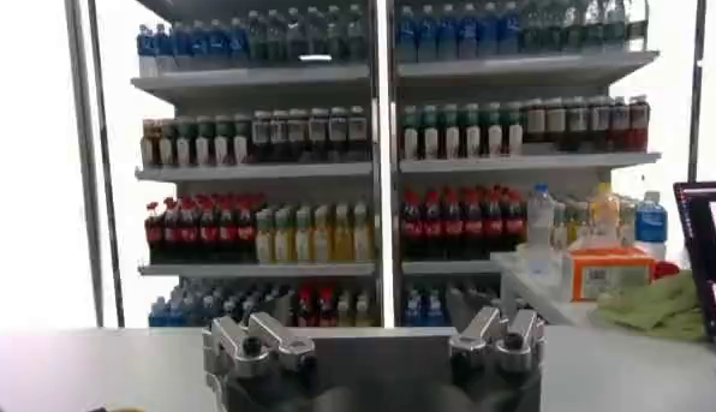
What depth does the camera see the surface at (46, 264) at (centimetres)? Approx. 224.2 centimetres
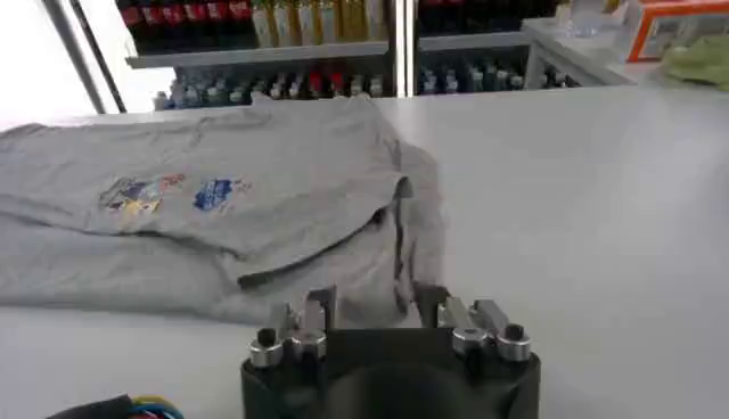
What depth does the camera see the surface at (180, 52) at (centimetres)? Approx. 124.4 centimetres
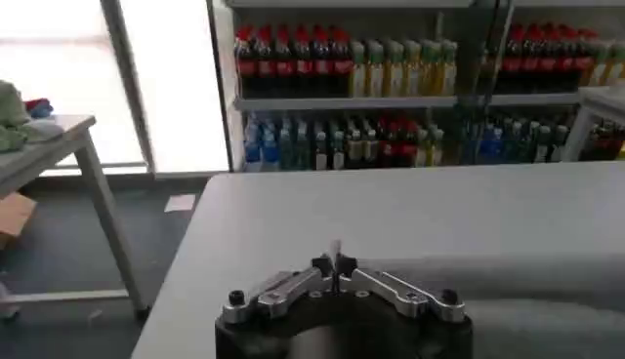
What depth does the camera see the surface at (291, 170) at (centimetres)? Approx. 137.9 centimetres
